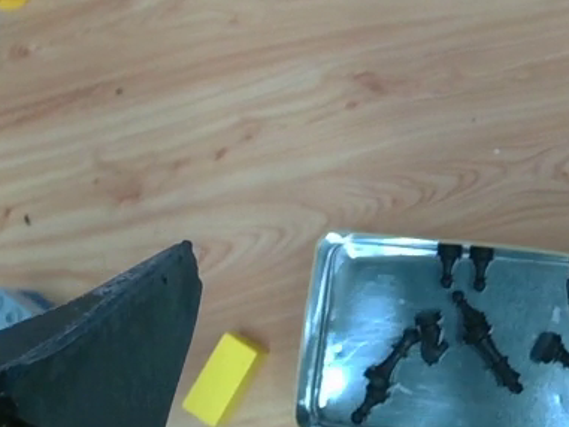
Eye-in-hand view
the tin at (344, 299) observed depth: 407 mm
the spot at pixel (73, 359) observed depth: 96 mm
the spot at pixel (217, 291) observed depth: 438 mm
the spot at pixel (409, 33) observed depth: 438 mm
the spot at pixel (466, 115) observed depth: 415 mm
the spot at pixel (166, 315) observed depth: 134 mm
